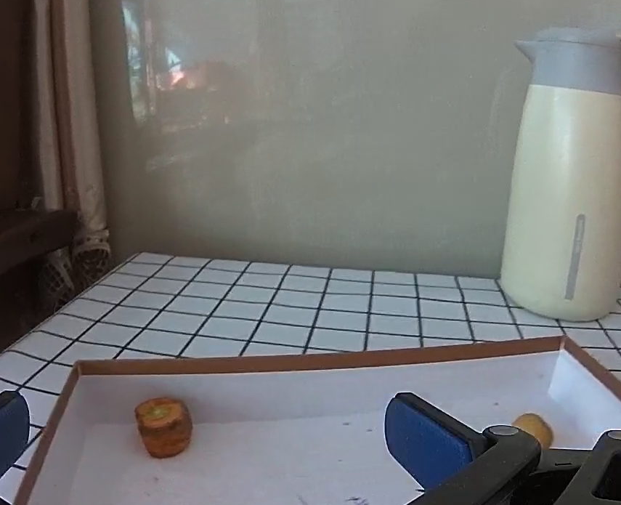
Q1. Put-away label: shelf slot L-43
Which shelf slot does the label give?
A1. Slot L-43

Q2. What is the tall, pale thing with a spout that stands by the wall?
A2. It looks like a jug or insulated flask with a cream body and a grey top.

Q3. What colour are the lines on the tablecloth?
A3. The lines on the tablecloth are black.

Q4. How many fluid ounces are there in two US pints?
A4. Two US pints make 32 US fluid ounces.

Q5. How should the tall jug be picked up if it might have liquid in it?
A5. Keep it upright and lift it slowly with a firm, steady grip so that nothing spills.

Q6. At what distance from the camera does the grey lid at pixel (579, 36) appear? (in cm)
A6. 43.7 cm.

